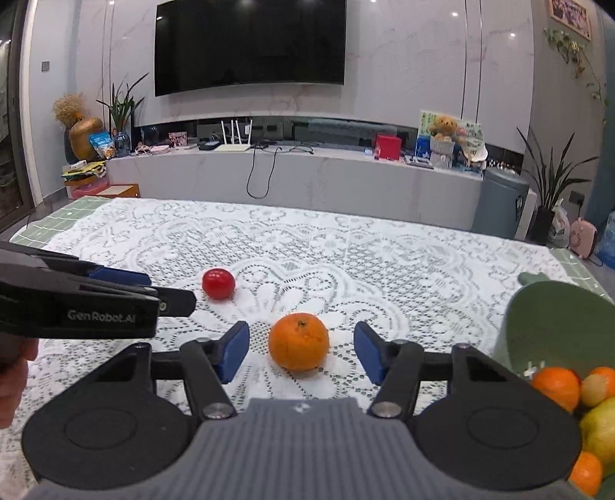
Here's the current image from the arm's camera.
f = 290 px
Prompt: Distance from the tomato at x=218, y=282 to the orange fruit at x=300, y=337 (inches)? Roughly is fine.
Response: It's about 4 inches.

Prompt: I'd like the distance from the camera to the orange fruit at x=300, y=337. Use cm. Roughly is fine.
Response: 19 centimeters from the camera.

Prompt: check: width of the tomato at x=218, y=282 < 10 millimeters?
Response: No

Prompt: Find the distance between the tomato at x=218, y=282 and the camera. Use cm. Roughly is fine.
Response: The tomato at x=218, y=282 sits about 26 centimeters away.

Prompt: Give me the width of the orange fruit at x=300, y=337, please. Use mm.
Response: Somewhere near 44 millimeters.

